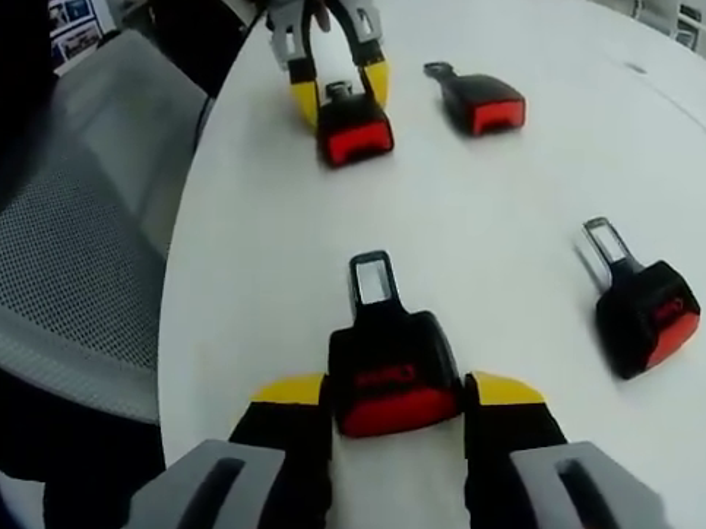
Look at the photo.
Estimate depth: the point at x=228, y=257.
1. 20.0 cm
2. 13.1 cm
1
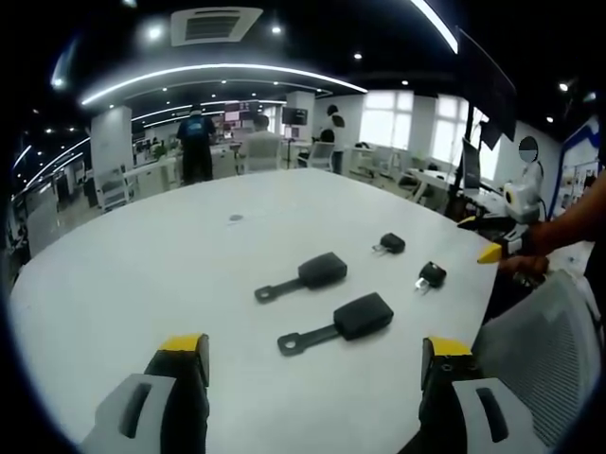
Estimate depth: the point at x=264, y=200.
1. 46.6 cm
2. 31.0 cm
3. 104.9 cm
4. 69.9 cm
4
